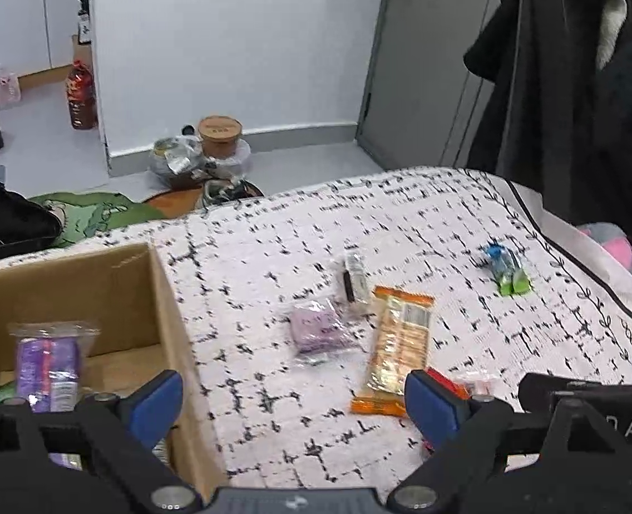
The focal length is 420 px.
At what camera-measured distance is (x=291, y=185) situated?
1335mm

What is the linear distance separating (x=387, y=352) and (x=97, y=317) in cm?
20.2

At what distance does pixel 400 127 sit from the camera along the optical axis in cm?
136.8

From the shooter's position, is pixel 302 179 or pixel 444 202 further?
pixel 302 179

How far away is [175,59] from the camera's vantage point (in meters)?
1.14

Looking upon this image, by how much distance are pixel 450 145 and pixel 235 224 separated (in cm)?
96.3

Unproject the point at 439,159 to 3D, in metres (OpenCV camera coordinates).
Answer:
(0.388, -0.306, 1.235)

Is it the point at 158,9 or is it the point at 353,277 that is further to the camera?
the point at 158,9

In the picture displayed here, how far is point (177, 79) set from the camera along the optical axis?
3.864 feet

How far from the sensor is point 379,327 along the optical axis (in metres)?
0.30

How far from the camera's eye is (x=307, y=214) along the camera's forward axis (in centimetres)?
41.3

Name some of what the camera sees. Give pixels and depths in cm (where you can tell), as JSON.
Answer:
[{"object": "small purple packet", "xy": [314, 328], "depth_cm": 29.5}, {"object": "blue-green candy", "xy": [507, 269], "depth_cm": 36.0}, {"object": "cardboard box", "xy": [166, 296], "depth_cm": 22.4}, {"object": "bottle", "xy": [82, 96], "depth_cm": 133.9}, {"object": "dark-and-clear stick packet", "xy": [354, 279]}, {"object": "orange cracker pack", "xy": [396, 346], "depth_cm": 28.8}]

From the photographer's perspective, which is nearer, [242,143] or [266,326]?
[266,326]

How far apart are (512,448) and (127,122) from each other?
1.38 meters

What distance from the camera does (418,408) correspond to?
122 millimetres

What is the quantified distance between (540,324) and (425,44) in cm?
109.9

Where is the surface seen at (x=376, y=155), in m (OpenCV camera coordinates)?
(0.230, -0.380, 1.516)

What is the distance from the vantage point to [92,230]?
1.03 meters
